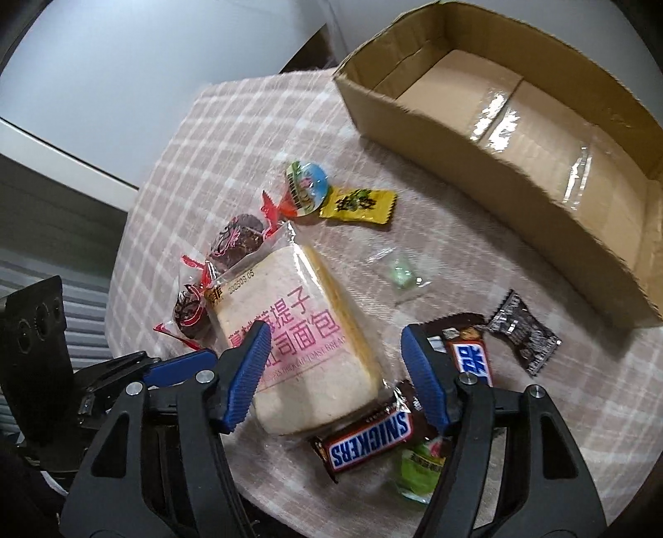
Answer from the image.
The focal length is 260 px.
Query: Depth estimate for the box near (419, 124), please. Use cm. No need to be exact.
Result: 11 cm
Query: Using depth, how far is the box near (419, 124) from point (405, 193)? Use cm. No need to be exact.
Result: 6 cm
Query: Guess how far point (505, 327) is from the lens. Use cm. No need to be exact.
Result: 12 cm
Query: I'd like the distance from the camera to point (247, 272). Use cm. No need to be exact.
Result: 14 cm
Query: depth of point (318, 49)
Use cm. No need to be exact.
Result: 56 cm
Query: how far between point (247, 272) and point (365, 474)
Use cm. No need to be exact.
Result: 15 cm
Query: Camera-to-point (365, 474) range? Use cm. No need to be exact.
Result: 13 cm
